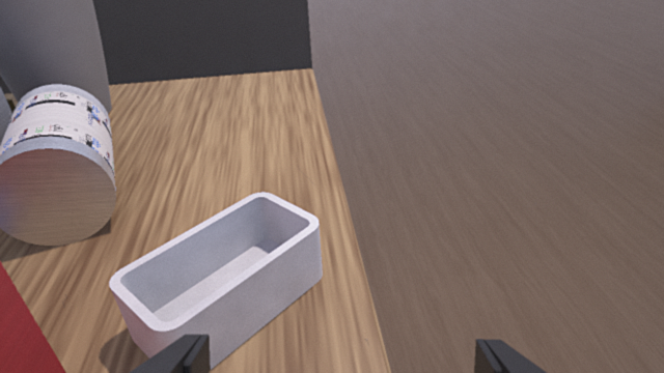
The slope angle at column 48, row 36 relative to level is 84 deg.
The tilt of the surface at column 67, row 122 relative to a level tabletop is 28 deg.
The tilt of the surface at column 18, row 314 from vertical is 0 deg.
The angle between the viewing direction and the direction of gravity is 57 deg.
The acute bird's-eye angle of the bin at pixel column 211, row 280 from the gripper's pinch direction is 50 deg.
